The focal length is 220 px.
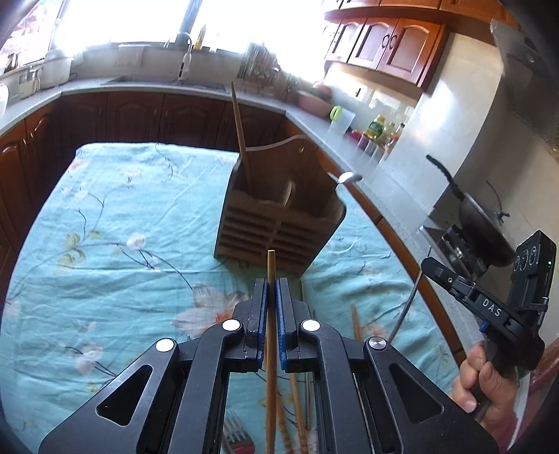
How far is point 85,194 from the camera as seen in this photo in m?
0.285

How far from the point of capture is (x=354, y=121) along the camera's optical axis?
1.339m

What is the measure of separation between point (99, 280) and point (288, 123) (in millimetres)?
1167

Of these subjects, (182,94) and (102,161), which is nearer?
(102,161)

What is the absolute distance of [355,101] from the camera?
1.325 m

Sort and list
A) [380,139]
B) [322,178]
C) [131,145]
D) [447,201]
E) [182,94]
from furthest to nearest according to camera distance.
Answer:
1. [380,139]
2. [182,94]
3. [447,201]
4. [131,145]
5. [322,178]

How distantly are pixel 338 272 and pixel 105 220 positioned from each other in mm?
407

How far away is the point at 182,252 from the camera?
0.291 m

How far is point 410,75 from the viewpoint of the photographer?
0.624 metres

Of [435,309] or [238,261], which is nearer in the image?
[238,261]

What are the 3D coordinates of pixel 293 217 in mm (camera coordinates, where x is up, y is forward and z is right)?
(14, 257, 29)

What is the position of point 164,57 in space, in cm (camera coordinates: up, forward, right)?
(124.6, 104.8, -75.7)

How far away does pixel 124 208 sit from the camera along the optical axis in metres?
0.304

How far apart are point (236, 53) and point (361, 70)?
0.899 meters

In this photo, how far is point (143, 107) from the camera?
0.896m

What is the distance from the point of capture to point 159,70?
3.617 feet

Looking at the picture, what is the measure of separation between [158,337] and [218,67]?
168.7cm
